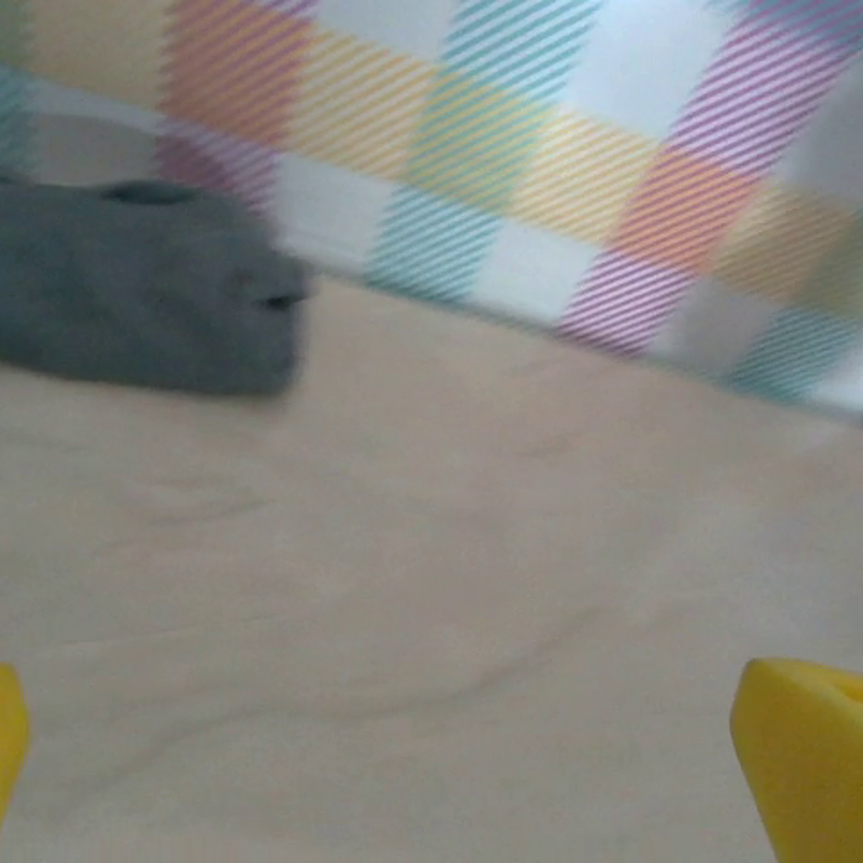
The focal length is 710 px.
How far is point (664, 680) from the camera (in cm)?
37.6
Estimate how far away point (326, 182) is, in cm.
52.2
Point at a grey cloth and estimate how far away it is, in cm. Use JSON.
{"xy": [141, 283], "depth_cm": 39.2}
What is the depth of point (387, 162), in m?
0.51
